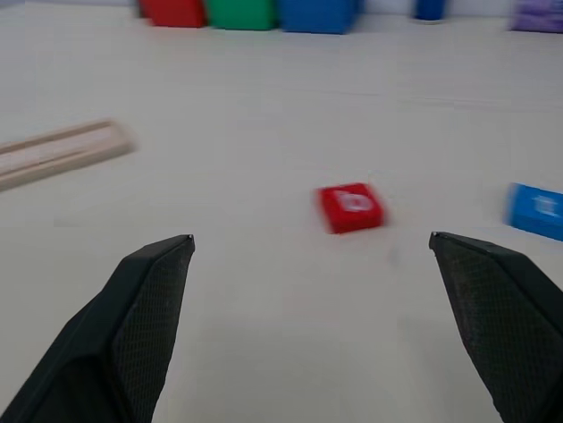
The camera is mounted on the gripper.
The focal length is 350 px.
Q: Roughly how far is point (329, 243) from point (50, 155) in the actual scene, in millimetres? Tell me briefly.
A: Point (329, 243) and point (50, 155) are 231mm apart.
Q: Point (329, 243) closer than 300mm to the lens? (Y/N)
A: Y
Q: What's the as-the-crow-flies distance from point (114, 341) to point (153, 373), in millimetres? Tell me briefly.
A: Measured point to point, point (114, 341) and point (153, 373) are 17mm apart.
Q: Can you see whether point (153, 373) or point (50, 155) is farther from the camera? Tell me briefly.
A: Comparing how far point (153, 373) and point (50, 155) are from the camera, the farther is point (50, 155).
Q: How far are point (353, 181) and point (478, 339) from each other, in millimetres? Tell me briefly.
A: Measured point to point, point (353, 181) and point (478, 339) are 174mm apart.
